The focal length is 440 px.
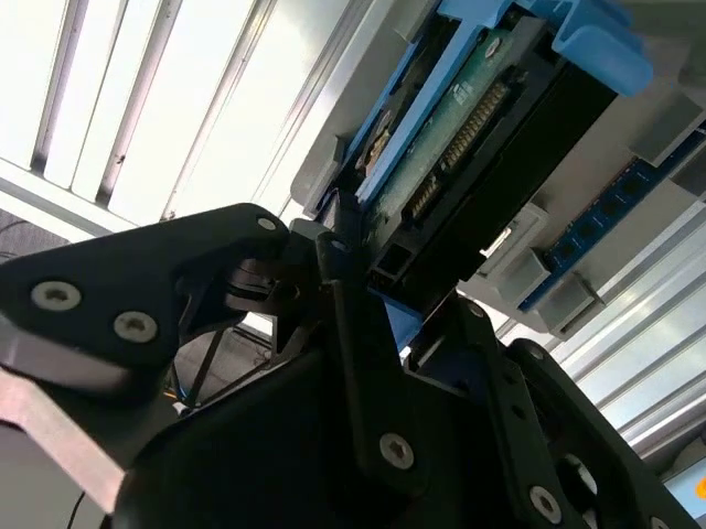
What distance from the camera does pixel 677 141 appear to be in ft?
0.717

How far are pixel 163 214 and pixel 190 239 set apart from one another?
0.692 ft

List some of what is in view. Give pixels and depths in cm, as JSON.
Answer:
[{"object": "disk", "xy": [463, 132], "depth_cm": 10.2}]

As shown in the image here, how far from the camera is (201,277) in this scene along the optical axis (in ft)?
0.298

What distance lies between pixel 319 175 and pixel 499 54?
0.149 meters

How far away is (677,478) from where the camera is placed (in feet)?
1.158

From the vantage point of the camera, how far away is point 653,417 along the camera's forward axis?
14.28 inches

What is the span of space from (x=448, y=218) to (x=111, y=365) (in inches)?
2.93

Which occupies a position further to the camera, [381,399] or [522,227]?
[522,227]

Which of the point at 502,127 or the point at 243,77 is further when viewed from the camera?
the point at 243,77

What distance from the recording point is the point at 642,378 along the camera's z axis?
340 mm

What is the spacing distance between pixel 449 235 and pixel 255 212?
0.159 feet

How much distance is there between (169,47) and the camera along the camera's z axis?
0.227 metres

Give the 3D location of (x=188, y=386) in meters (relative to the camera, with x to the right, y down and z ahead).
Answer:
(-0.474, 0.361, 1.269)

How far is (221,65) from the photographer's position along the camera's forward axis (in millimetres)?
231

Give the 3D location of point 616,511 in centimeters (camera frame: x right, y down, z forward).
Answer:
(5.0, 4.7, 8.1)

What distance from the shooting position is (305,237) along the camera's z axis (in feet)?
0.389

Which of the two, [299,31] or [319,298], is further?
[299,31]
